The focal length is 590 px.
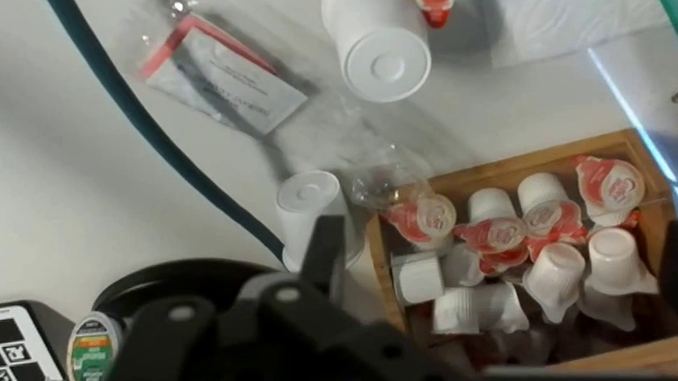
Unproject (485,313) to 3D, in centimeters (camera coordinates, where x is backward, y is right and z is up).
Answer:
(-36.1, 9.1, -7.7)

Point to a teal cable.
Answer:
[137,116]

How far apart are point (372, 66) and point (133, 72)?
4.67 inches

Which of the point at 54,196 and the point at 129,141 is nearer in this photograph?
the point at 129,141

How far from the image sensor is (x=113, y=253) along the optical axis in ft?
1.267

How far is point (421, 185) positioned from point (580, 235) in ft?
0.334

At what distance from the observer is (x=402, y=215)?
0.348m

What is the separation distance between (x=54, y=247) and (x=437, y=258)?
0.765 feet

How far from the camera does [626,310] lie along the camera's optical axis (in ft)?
1.176

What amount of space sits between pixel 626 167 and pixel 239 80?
0.718 ft

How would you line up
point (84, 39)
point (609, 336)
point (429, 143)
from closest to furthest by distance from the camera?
point (84, 39)
point (429, 143)
point (609, 336)

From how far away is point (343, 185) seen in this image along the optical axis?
1.154 feet

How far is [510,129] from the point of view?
0.331m

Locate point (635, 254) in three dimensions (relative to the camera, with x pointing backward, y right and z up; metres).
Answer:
(-0.335, 0.175, -0.038)

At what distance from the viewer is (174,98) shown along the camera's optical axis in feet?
0.978

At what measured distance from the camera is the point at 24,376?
1.438 ft

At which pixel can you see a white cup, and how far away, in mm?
[375, 30], 228 mm

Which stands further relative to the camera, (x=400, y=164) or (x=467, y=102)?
(x=400, y=164)

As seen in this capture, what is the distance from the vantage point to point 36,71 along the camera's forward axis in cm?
28.5
